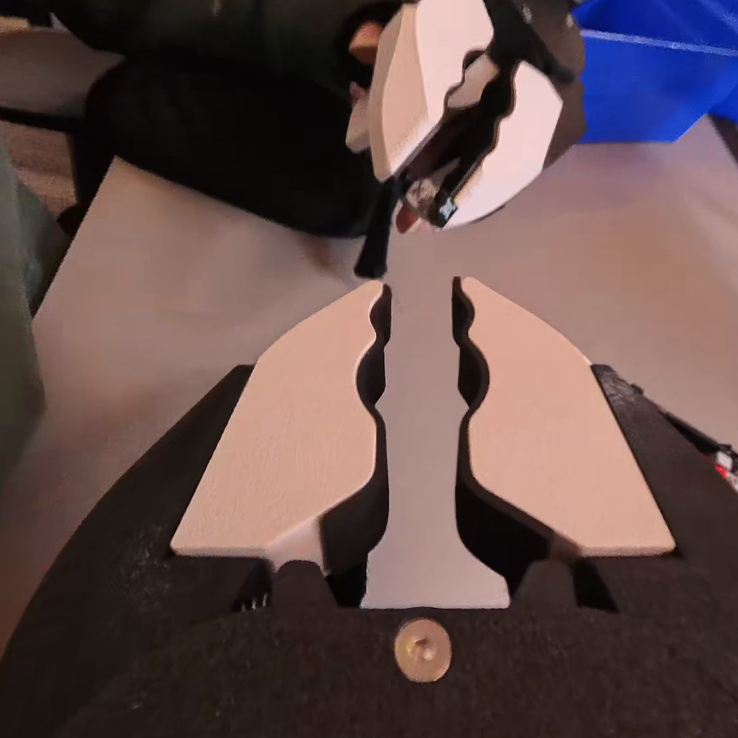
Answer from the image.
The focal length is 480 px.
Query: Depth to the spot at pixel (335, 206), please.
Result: 27.3 centimeters.
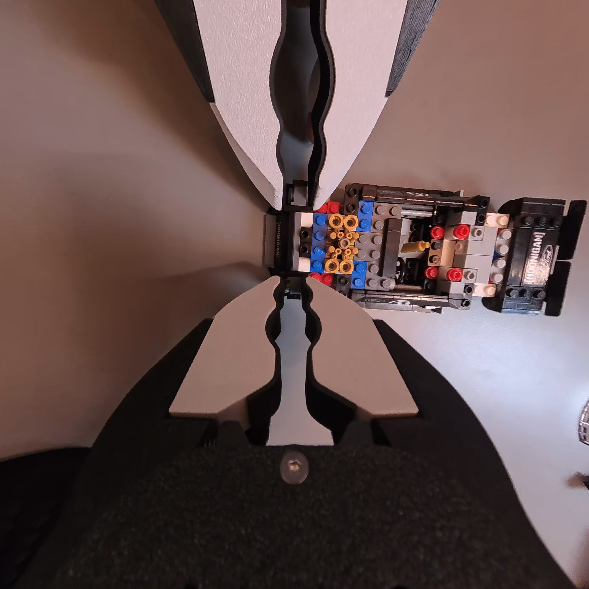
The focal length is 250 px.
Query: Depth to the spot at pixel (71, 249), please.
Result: 15.0 centimeters.
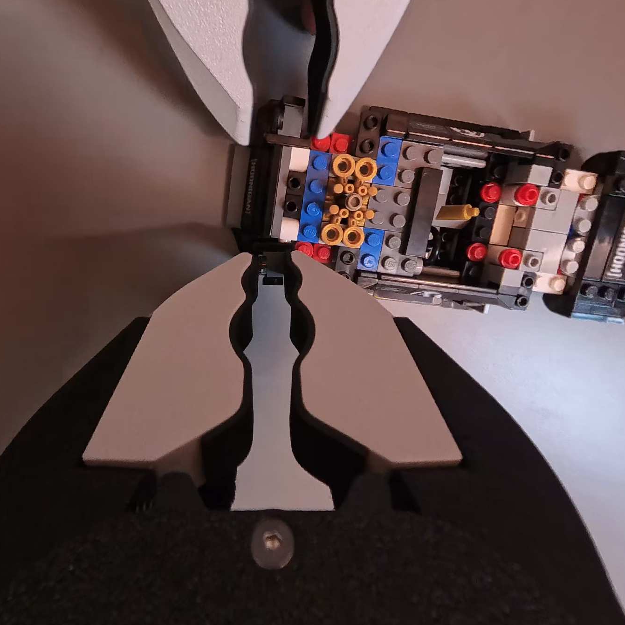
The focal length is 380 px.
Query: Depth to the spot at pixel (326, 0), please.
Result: 9.0 centimeters.
